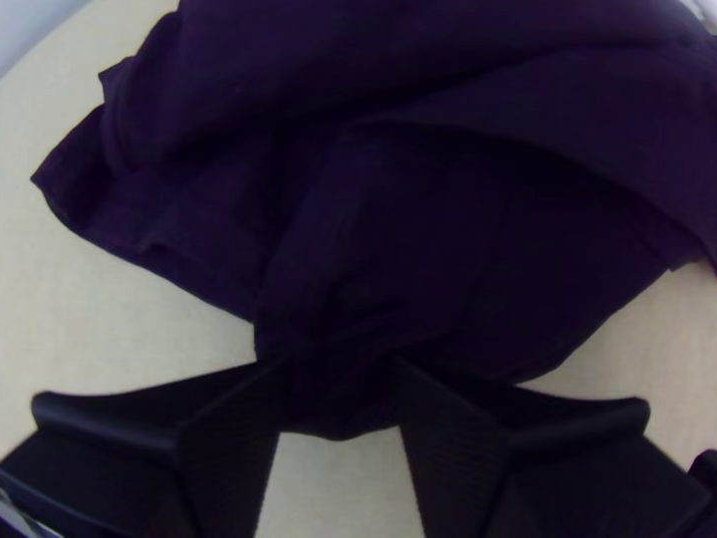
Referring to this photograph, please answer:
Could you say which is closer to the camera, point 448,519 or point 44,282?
point 448,519

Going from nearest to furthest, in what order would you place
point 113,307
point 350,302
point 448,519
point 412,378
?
1. point 448,519
2. point 412,378
3. point 350,302
4. point 113,307

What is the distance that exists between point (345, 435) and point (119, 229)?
132 mm

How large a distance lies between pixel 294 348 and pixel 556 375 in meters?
0.12

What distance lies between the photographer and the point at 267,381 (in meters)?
0.08

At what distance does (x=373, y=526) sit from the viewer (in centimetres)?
12.5

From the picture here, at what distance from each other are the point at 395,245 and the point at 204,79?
0.09 m

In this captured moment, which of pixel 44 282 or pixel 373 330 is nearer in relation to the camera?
pixel 373 330

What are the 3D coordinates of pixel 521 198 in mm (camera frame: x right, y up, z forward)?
(66, 29, 127)

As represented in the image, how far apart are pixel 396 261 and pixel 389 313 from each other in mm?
19

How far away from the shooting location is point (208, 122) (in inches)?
4.10

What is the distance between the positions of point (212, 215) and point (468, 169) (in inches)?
3.91

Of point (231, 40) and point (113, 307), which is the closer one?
point (231, 40)

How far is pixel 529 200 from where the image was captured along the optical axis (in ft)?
0.42

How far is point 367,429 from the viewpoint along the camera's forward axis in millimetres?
119

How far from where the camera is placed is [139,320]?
0.14 metres

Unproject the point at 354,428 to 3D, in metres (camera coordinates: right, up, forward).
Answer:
(-0.001, -0.060, 0.119)

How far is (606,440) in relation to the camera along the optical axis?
1.63 inches

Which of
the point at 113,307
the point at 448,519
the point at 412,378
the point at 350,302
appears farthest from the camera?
the point at 113,307

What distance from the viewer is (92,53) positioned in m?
0.18

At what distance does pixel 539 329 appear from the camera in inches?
4.86

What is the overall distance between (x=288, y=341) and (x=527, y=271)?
0.313ft

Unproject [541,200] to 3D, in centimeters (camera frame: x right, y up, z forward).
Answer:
(7.7, 2.9, 12.8)
